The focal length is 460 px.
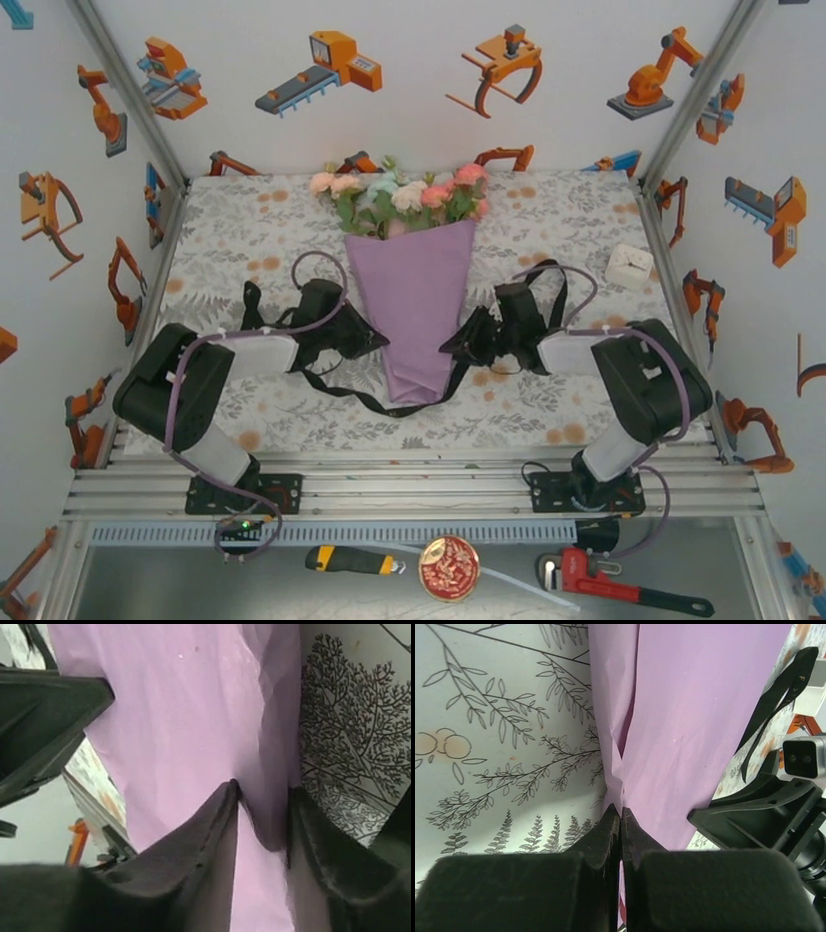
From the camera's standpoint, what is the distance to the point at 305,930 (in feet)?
0.31

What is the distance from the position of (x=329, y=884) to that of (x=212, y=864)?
0.03m

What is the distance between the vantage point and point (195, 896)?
7.2 centimetres

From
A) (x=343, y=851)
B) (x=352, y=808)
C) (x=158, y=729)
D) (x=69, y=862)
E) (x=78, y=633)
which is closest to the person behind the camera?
(x=343, y=851)

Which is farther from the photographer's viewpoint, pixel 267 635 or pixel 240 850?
pixel 240 850

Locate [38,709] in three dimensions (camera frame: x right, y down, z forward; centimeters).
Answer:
(-7.9, -3.4, 23.1)

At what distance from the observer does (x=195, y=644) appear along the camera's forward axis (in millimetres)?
147

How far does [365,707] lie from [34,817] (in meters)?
0.78

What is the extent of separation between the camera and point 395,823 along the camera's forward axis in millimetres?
131

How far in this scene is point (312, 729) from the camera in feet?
0.47

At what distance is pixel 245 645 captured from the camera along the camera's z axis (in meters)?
0.11

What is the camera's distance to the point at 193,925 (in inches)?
2.81

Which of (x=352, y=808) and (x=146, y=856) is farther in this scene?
(x=352, y=808)

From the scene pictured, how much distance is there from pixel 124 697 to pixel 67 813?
0.67 meters

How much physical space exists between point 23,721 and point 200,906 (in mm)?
184

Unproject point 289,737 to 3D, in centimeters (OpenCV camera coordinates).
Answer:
(2.4, -1.2, 12.9)

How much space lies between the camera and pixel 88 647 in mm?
223

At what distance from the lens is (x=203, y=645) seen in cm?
14.2

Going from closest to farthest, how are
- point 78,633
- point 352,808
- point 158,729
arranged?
point 352,808 < point 158,729 < point 78,633

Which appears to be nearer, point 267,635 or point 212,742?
point 267,635

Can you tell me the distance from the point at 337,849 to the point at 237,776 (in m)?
0.06

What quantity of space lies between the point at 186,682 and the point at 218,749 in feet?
0.09

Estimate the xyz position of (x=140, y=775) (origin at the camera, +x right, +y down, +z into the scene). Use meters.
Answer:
(-0.031, -0.002, 0.237)
